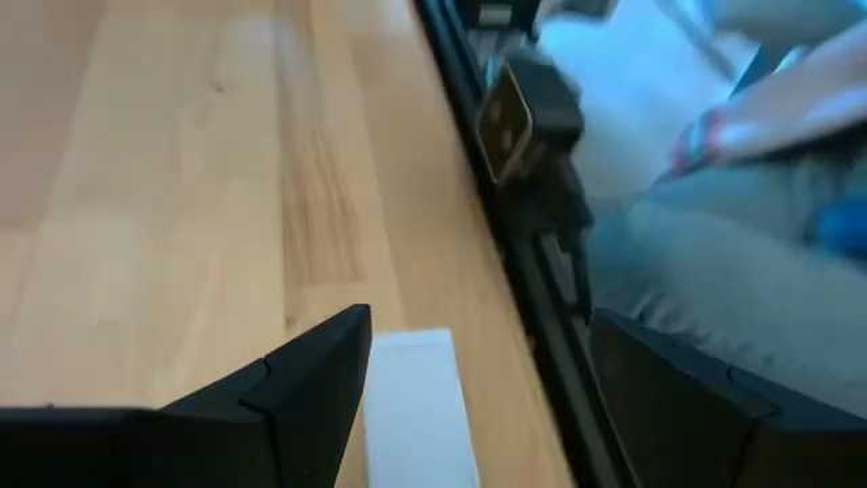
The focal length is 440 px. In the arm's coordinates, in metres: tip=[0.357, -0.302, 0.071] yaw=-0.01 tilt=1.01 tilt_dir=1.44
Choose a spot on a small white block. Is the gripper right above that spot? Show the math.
Small white block: pixel (412, 405)
Where the gripper would land: (437, 395)
Offset right in the image ≈ -0.008 m
Offset up in the image ≈ -0.004 m
Image right, in the arm's axes = (cos(yaw), sin(yaw)) = (cos(-0.01), sin(-0.01)) = (1.000, -0.010)
Image up, in the arm's axes = (-sin(yaw), cos(yaw)) = (0.010, 1.000)
Move = offset right × image right + offset up × image up = -0.008 × (1.000, -0.010) + (-0.004) × (0.010, 1.000) = (-0.008, -0.004) m
Goal = tip + move = (0.357, -0.302) + (-0.008, -0.004) = (0.349, -0.306) m
Distance to move = √((-0.008)² + (-0.004)²) = 0.009 m
Lined up (within 0.02 m)? 0.009 < 0.02, so yes
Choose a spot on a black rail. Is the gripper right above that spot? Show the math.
Black rail: pixel (543, 271)
Where the gripper would land: (437, 395)
Offset right in the image ≈ 0.051 m
Offset up in the image ≈ 0.064 m
Image right, in the arm's axes = (cos(yaw), sin(yaw)) = (cos(-0.01), sin(-0.01)) = (1.000, -0.010)
Image up, in the arm's axes = (-sin(yaw), cos(yaw)) = (0.010, 1.000)
Move = offset right × image right + offset up × image up = 0.051 × (1.000, -0.010) + 0.064 × (0.010, 1.000) = (0.052, 0.063) m
Goal = tip + move = (0.357, -0.302) + (0.052, 0.063) = (0.409, -0.239) m
Distance to move = √(0.052² + 0.063²) = 0.082 m
Lined up (within 0.02 m)? 0.082 ≥ 0.02, so no
